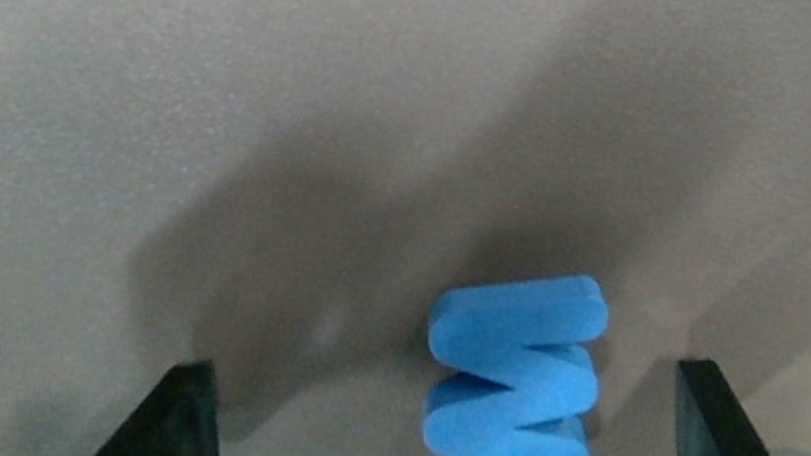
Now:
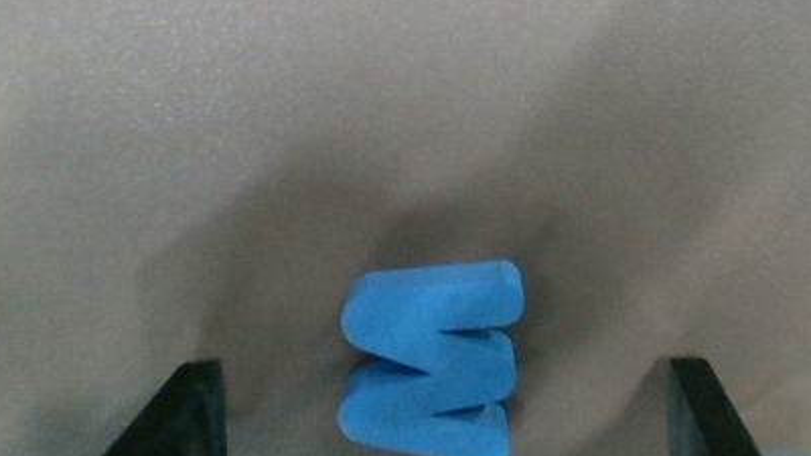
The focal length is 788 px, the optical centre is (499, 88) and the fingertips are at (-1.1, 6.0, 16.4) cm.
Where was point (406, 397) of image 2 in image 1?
[489, 411]
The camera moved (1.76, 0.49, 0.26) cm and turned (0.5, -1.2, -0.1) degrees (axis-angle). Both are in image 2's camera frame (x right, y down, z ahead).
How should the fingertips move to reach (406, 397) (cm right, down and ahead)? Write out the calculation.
Match in image 1: (489, 411)
Lens distortion: small
With the camera's turn undone = (489, 411) rotated by (-0.5, 1.2, 0.1) degrees = (505, 419)
Disparity in x = 505 - 406 = 99 px
Pixels from centre = 505 - 499 = 6 px
Depth = (focal length * move right - pixels from centre * move ahead) / disparity = (788 * 1.76 - 6 * 0.26) / 99 = (1386.88 - 1.56) / 99 = 1385.32 / 99 = 14.0 cm
Right of the camera = (x - centre x) * depth / focal length = (406 - 499) * 14.0 / 788 = -1.7 cm
Down from the camera = (y - centre y) * depth / focal length = (397 - 88) * 14.0 / 788 = 5.5 cm
Offset = (right, down, depth) - fingertips = (-1.7, 5.5, 14.0) - (-1.1, 6.0, 16.4) = (-0.6, -0.5, -2.4) cm
Is that point where the fingertips would close? yes
